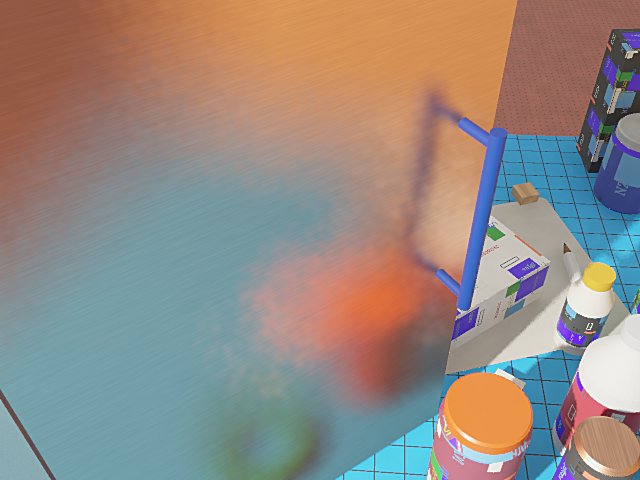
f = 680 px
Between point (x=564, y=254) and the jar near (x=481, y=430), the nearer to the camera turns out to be the jar near (x=481, y=430).
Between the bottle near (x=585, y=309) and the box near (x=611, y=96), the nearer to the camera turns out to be the bottle.
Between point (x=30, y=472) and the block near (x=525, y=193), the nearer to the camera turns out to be point (x=30, y=472).
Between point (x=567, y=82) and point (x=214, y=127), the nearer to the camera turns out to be point (x=214, y=127).
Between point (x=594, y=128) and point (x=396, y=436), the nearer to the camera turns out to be point (x=396, y=436).
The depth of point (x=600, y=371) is 58 centimeters.
